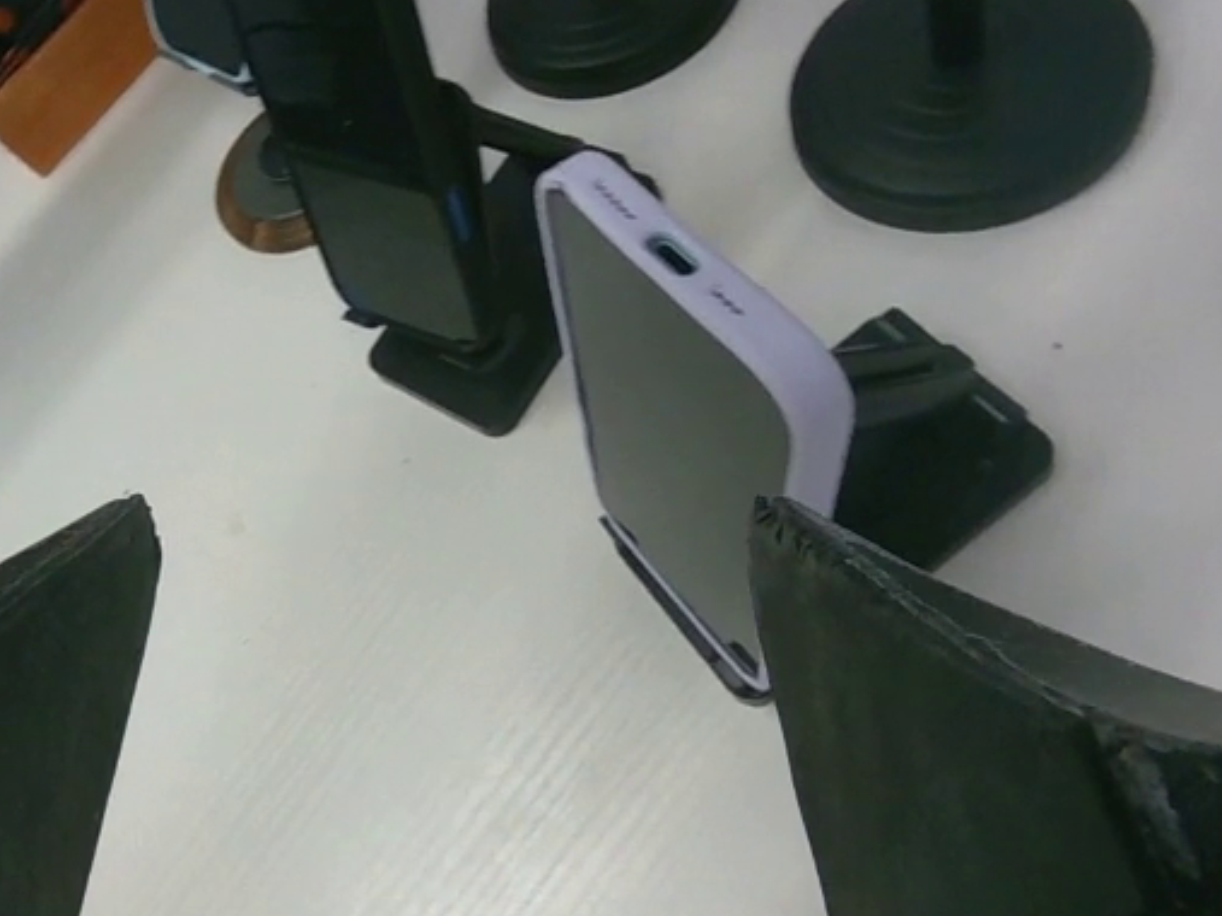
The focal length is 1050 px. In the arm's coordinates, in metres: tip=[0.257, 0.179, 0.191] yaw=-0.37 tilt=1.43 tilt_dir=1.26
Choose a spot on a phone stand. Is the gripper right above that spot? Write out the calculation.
Phone stand: at (263, 215)
Going straight down, the gripper lands at: (702, 760)
Gap right in the image ≈ -0.163 m
Gap up in the image ≈ 0.245 m
Image right, in the arm's axes = (cos(yaw), sin(yaw)) = (cos(-0.37), sin(-0.37)) = (0.932, -0.362)
Image up, in the arm's axes = (-sin(yaw), cos(yaw)) = (0.362, 0.932)
Move = gap right × image right + gap up × image up = -0.163 × (0.932, -0.362) + 0.245 × (0.362, 0.932) = (-0.063, 0.287) m
New position = tip + move = (0.257, 0.179) + (-0.063, 0.287) = (0.194, 0.466) m
Length of the move = √((-0.063)² + 0.287²) = 0.294 m
Lined up (within 0.02 m)? 0.294 ≥ 0.02, so no
